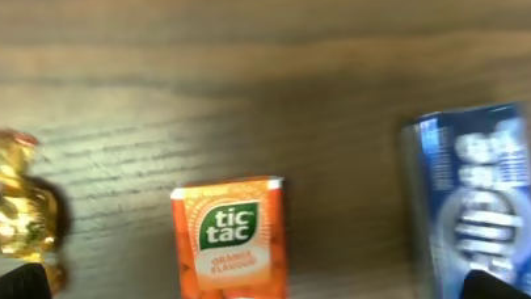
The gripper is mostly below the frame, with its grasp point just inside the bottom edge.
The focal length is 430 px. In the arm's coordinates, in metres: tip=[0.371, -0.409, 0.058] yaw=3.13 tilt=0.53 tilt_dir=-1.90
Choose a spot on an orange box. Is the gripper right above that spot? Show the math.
Orange box: pixel (231, 269)
Going straight down, the gripper lands at: (229, 249)
Error right in the picture ≈ 0.001 m
Error up in the picture ≈ -0.006 m
Picture right, in the arm's axes = (cos(yaw), sin(yaw)) = (cos(3.13), sin(3.13)) = (-1.000, 0.012)
Picture up, in the arm's axes = (-sin(yaw), cos(yaw)) = (-0.012, -1.000)
Move = error right * picture right + error up * picture up = 0.001 * (-1.000, 0.012) + (-0.006) * (-0.012, -1.000) = (-0.001, 0.006) m
Goal = tip + move = (0.371, -0.409) + (-0.001, 0.006) = (0.370, -0.403) m
Length of the move = sqrt((-0.001)^2 + 0.006^2) = 0.006 m
Lined up (within 0.02 m)? 0.006 < 0.02, so yes
